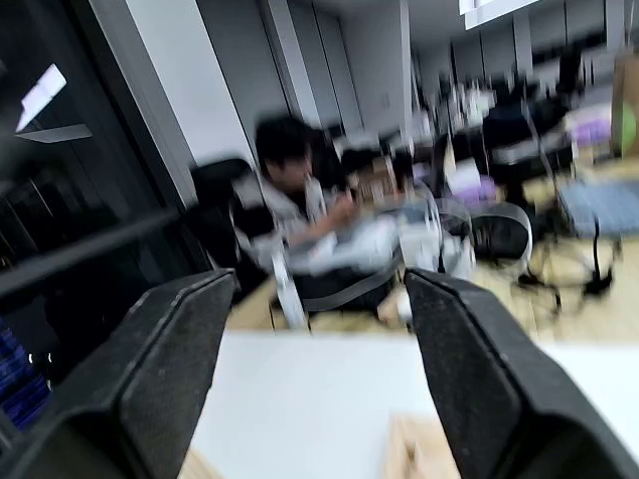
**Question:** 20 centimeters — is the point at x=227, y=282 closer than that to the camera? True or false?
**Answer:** true

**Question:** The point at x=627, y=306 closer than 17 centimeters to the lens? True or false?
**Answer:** false

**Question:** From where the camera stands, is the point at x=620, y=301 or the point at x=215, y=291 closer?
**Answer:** The point at x=215, y=291 is the nearer one.

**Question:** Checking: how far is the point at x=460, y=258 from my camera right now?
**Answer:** Roughly 51.9 centimeters from the viewpoint.

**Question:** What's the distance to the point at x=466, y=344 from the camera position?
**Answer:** 6.2 centimeters from the camera.

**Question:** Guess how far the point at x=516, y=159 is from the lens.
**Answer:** Looks like 99.4 centimeters.

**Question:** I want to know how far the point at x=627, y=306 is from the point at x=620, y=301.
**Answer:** About 1.2 centimeters.

